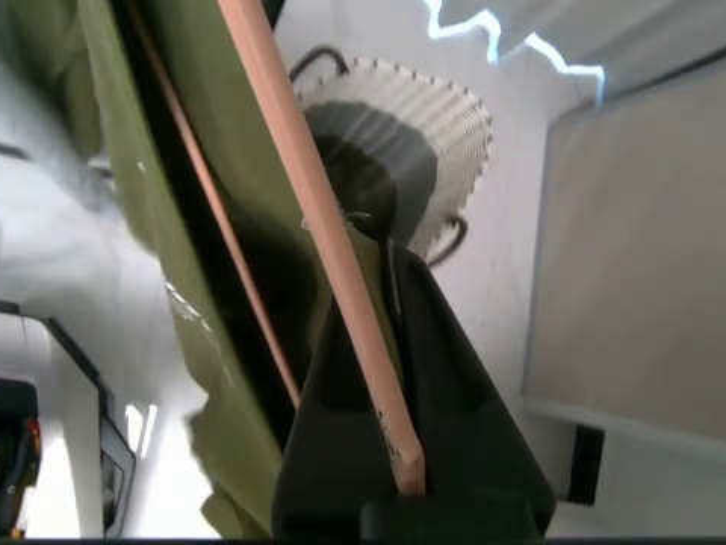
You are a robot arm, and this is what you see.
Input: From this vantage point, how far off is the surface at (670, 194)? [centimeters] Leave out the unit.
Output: 113.2
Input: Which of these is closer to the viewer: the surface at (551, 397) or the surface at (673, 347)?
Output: surface at (673, 347)
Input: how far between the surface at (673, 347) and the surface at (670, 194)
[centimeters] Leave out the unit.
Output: 34.8
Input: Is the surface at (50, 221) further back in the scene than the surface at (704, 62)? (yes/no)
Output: no
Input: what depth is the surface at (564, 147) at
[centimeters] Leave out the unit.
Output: 146.3
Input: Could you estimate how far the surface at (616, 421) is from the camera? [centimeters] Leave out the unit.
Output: 112.1
